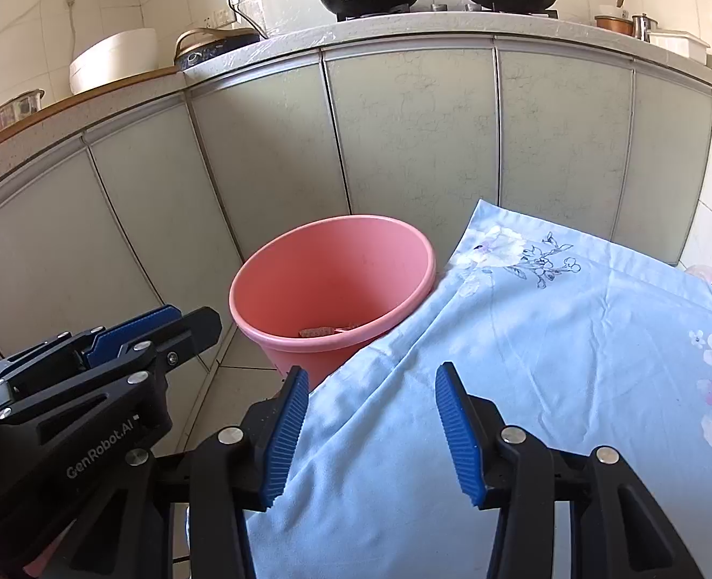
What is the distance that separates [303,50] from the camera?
1.992ft

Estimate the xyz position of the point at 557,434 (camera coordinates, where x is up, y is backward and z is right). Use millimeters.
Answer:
(-99, -179, 135)

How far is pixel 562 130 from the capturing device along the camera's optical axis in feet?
2.077

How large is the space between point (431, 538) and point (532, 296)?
225mm

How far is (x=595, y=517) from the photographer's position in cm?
4.2

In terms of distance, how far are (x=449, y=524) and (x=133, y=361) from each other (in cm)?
18.1

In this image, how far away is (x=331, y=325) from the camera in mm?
510

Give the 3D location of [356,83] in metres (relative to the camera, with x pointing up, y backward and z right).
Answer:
(0.468, -0.653, -0.003)

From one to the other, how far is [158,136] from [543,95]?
905 millimetres

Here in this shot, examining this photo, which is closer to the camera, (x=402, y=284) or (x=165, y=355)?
(x=165, y=355)

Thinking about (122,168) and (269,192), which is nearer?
(122,168)

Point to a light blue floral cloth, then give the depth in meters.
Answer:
(559, 363), 0.220 meters

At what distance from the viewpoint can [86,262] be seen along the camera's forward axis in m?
0.445

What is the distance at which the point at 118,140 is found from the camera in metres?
0.496

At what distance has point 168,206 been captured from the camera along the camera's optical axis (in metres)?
0.671

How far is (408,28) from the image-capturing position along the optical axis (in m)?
0.542

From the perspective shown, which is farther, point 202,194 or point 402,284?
point 202,194

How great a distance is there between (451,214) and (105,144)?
0.837m
